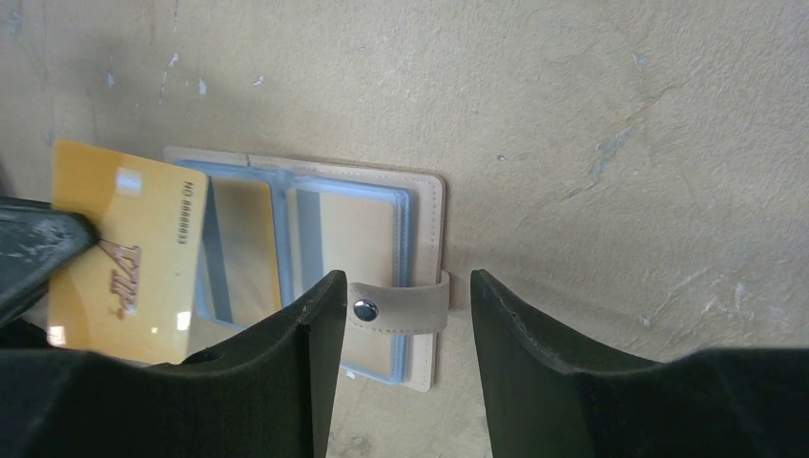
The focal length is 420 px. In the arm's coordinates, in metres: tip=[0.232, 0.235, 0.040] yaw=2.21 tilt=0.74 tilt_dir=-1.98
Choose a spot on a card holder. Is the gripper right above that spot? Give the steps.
Card holder: at (346, 218)
Going straight down, the gripper lands at: (436, 255)
Gap right in the picture ≈ -0.043 m
Gap up in the picture ≈ 0.012 m
Picture right, in the arm's axes = (cos(yaw), sin(yaw)) = (cos(2.21), sin(2.21)) = (-0.597, 0.803)
Picture up, in the arm's axes = (-sin(yaw), cos(yaw)) = (-0.803, -0.597)
Move = gap right × picture right + gap up × picture up = -0.043 × (-0.597, 0.803) + 0.012 × (-0.803, -0.597) = (0.016, -0.042) m
Goal = tip + move = (0.232, 0.235) + (0.016, -0.042) = (0.248, 0.193) m
Length of the move = √(0.016² + (-0.042)²) = 0.045 m
Lined up (within 0.02 m)? 0.045 ≥ 0.02, so no
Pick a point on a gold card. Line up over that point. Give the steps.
Gold card: at (122, 291)
Going straight down, the gripper lands at: (436, 255)
Gap right in the picture ≈ -0.107 m
Gap up in the picture ≈ -0.010 m
Picture right, in the arm's axes = (cos(yaw), sin(yaw)) = (cos(2.21), sin(2.21)) = (-0.597, 0.803)
Picture up, in the arm's axes = (-sin(yaw), cos(yaw)) = (-0.803, -0.597)
Move = gap right × picture right + gap up × picture up = -0.107 × (-0.597, 0.803) + (-0.010) × (-0.803, -0.597) = (0.072, -0.080) m
Goal = tip + move = (0.232, 0.235) + (0.072, -0.080) = (0.304, 0.155) m
Length of the move = √(0.072² + (-0.080)²) = 0.108 m
Already lined up (within 0.02 m)? 0.108 ≥ 0.02, so no
